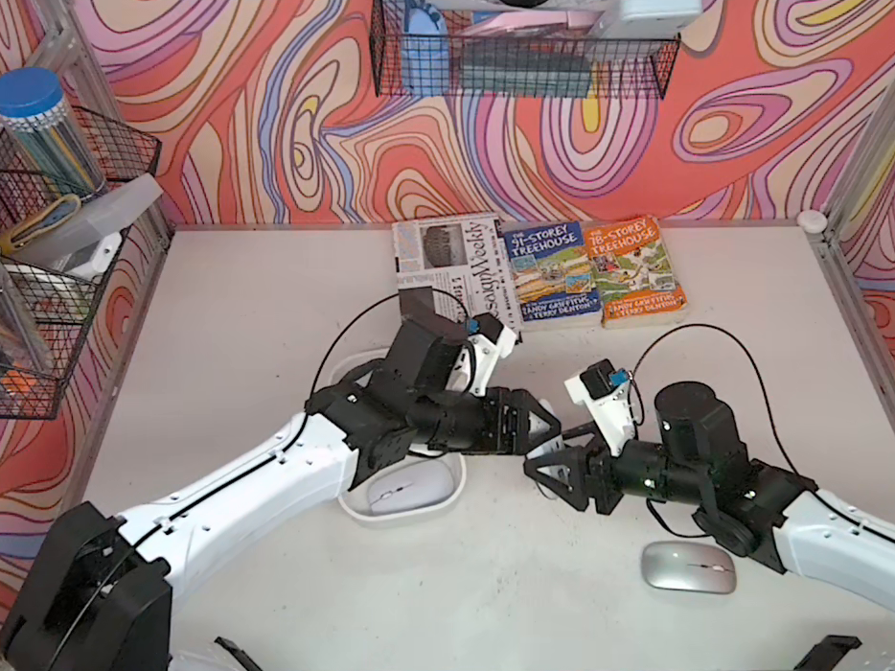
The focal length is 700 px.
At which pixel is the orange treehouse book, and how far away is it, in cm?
(633, 283), 111.5 cm
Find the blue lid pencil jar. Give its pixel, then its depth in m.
(59, 151), 0.749 m
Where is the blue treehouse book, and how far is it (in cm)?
(550, 266), 113.9 cm
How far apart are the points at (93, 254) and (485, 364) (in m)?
0.42
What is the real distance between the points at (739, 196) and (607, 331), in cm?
38.1
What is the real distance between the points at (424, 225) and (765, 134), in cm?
57.4
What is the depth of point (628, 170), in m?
1.19
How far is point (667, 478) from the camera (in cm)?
69.0
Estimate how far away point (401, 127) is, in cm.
111.7
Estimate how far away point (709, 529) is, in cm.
63.8
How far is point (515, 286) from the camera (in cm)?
109.9
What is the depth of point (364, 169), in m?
1.18
